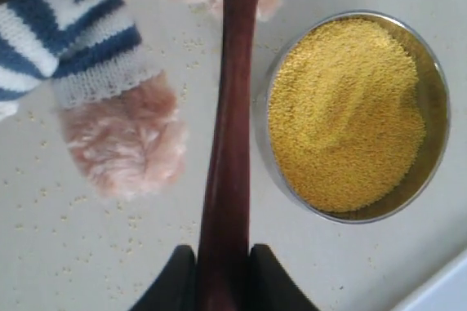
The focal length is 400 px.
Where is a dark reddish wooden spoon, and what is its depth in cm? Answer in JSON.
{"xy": [224, 237], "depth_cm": 10.5}
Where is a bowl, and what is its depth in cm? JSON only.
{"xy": [431, 88], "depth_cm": 28.8}
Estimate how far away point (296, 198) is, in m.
0.257
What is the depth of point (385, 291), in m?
0.358
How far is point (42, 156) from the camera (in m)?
0.275
